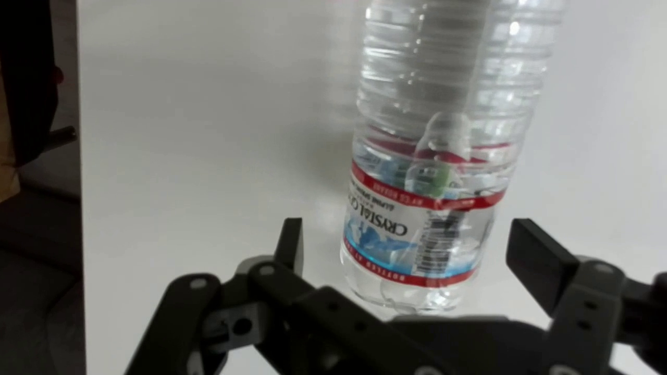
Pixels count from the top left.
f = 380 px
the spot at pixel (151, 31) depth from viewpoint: 18.4 cm.
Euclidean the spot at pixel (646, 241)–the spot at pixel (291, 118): 19.7 cm.
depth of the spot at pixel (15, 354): 88.1 cm.
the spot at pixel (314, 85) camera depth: 18.7 cm.
